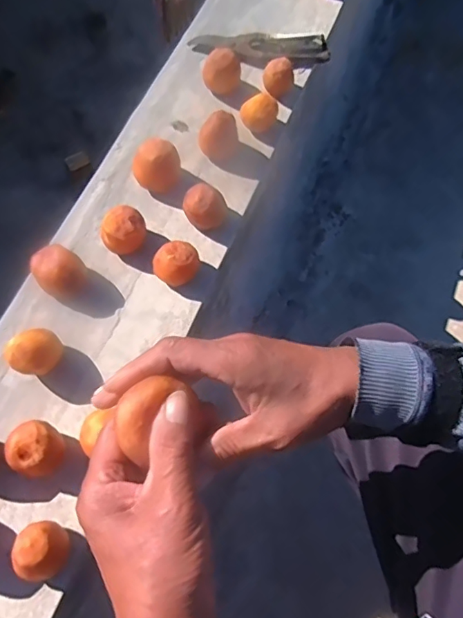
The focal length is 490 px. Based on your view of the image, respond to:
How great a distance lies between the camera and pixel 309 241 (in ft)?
3.106

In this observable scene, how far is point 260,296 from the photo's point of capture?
0.877 m

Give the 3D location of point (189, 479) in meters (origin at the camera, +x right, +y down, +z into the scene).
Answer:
(-0.025, 0.102, 0.292)

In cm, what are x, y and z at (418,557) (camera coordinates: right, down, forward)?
(17.4, 23.2, 45.8)

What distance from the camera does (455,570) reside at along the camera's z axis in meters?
0.435

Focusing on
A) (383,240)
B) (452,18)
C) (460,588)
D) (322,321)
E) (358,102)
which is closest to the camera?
(460,588)

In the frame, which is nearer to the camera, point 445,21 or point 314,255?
point 314,255

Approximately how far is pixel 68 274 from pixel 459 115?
0.991 meters

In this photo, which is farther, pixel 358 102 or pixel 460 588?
pixel 358 102

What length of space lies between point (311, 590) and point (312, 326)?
426 millimetres

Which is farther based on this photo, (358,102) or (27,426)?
(358,102)

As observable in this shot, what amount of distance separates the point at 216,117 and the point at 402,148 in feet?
2.002

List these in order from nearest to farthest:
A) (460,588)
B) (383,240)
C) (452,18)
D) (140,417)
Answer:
(140,417) < (460,588) < (383,240) < (452,18)

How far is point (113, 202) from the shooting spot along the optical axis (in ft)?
2.005

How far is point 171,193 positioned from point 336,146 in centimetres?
55.8

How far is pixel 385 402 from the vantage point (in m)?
0.332

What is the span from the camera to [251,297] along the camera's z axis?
87.1 centimetres

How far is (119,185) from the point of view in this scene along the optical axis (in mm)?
617

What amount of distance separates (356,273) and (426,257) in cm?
15.2

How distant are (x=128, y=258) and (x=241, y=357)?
29.6cm

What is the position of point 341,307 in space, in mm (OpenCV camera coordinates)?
(201, -2, 902)

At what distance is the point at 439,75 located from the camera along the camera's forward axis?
1129 millimetres

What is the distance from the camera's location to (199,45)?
2.256ft
